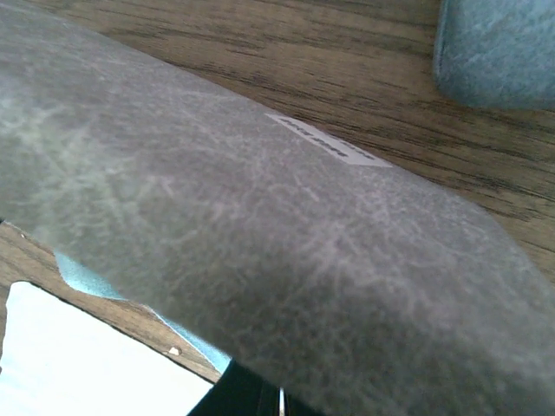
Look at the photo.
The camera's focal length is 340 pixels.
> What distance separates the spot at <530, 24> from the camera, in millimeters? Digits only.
62
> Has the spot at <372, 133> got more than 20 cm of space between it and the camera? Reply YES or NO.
NO
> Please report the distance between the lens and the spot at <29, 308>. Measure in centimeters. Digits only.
17.0
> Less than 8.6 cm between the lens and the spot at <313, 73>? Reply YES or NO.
NO
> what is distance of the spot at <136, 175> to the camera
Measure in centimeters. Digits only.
3.5
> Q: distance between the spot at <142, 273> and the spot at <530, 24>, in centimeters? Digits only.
7.8
